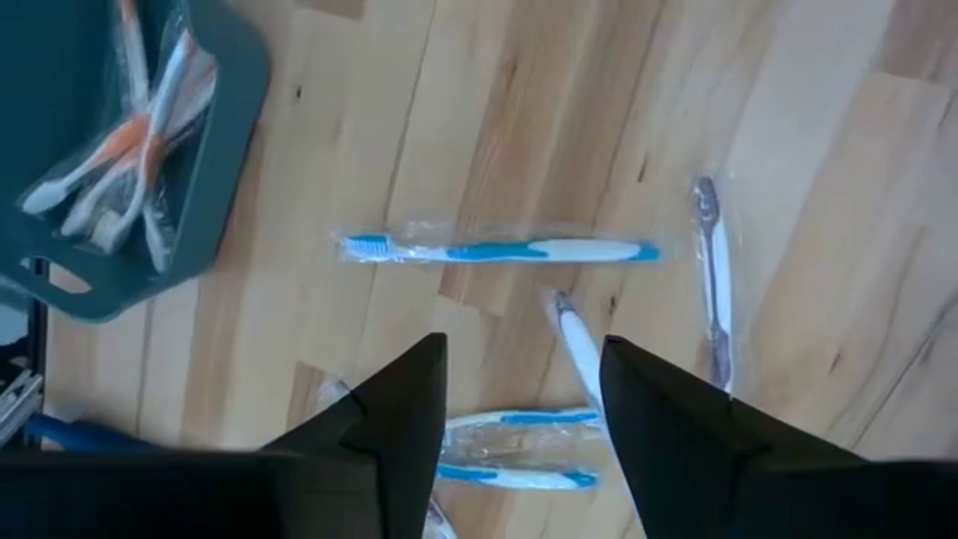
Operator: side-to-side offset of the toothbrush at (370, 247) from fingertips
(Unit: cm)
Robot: About 7.7 cm to the left.
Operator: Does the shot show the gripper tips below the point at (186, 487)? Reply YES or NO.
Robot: NO.
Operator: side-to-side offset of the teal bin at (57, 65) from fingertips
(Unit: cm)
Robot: About 27.5 cm to the left.
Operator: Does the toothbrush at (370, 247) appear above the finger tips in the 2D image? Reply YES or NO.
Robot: YES.
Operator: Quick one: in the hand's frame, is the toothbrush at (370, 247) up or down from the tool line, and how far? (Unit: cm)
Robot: Shift 3.6 cm down.
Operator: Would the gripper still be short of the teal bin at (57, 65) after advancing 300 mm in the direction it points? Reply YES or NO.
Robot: NO
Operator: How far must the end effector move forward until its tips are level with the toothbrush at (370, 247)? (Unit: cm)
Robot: That'd be 19.1 cm.
